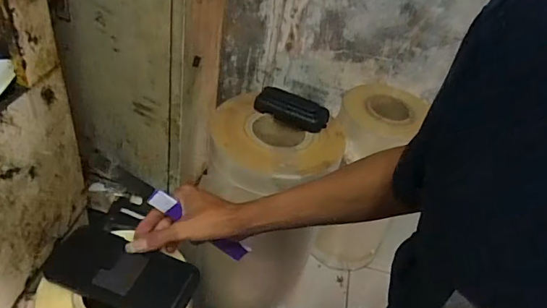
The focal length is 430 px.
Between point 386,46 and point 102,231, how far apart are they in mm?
807

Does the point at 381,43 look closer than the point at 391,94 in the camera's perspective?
No

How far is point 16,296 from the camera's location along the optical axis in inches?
28.75

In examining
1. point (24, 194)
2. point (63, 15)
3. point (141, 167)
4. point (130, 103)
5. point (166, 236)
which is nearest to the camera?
point (166, 236)

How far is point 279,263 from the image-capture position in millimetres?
835

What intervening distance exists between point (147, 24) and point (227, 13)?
23.6cm

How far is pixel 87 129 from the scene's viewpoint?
1.01 meters

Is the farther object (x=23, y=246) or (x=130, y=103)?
(x=130, y=103)

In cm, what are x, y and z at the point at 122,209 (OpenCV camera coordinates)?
(-37.7, 13.8, 108.1)

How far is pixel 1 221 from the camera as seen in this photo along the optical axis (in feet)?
2.15

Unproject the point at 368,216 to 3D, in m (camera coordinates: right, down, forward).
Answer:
(0.106, 0.070, 0.483)

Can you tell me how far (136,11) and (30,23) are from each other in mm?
232

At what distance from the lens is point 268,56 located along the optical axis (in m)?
1.06

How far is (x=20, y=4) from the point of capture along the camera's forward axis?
584 millimetres

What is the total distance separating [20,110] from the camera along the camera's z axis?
637mm

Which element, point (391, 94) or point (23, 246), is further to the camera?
point (391, 94)

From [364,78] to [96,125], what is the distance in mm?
651

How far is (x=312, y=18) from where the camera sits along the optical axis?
100.3 centimetres

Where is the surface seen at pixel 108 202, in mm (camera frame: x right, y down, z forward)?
(-407, 120, 1067)

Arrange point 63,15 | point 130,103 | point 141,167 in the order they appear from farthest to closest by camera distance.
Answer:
1. point 141,167
2. point 130,103
3. point 63,15

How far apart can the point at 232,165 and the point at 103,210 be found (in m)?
0.63

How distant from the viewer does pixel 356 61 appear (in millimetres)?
1050

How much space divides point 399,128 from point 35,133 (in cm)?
62.2
